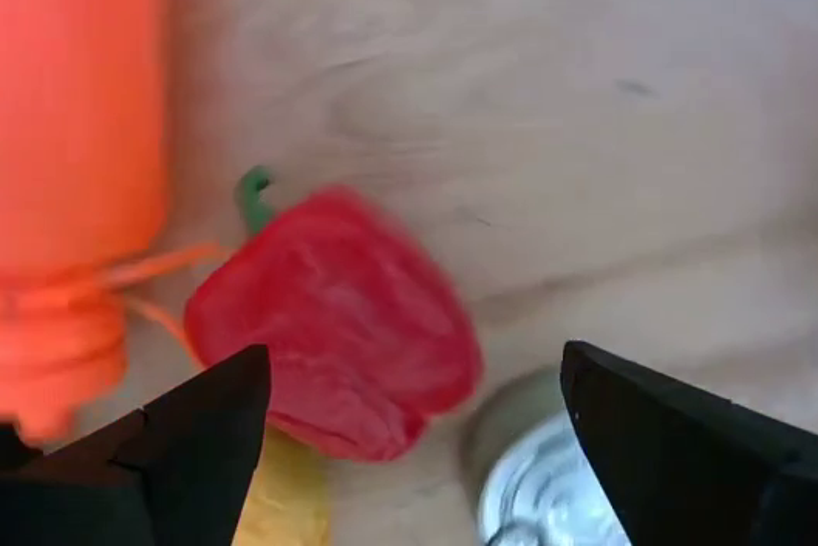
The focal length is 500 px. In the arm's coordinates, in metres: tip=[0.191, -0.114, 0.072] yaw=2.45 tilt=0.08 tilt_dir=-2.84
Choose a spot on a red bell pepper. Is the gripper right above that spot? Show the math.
Red bell pepper: at (337, 344)
Spot straight below the gripper: (401, 311)
Offset right in the image ~ -0.018 m
Offset up in the image ~ -0.010 m
Image right, in the arm's axes = (cos(yaw), sin(yaw)) = (cos(2.45), sin(2.45)) = (-0.770, 0.638)
Image up, in the arm's axes = (-sin(yaw), cos(yaw)) = (-0.638, -0.770)
Move = offset right * image right + offset up * image up = -0.018 * (-0.770, 0.638) + (-0.010) * (-0.638, -0.770) = (0.020, -0.004) m
Target = tip + move = (0.191, -0.114) + (0.020, -0.004) = (0.211, -0.118) m
Distance to move = sqrt(0.020**2 + (-0.004)**2) = 0.02040 m
Lined up (within 0.02 m)? 0.02040 >= 0.02, so no
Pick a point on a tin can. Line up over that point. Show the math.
Tin can: at (551, 484)
Spot straight below the gripper: (401, 311)
Offset right in the image ~ 0.055 m
Offset up in the image ~ -0.069 m
Image right, in the arm's axes = (cos(yaw), sin(yaw)) = (cos(2.45), sin(2.45)) = (-0.770, 0.638)
Image up, in the arm's axes = (-sin(yaw), cos(yaw)) = (-0.638, -0.770)
Move = offset right * image right + offset up * image up = 0.055 * (-0.770, 0.638) + (-0.069) * (-0.638, -0.770) = (0.002, 0.088) m
Target = tip + move = (0.191, -0.114) + (0.002, 0.088) = (0.193, -0.026) m
Distance to move = sqrt(0.002**2 + 0.088**2) = 0.088 m
Already lined up (within 0.02 m)? 0.088 >= 0.02, so no
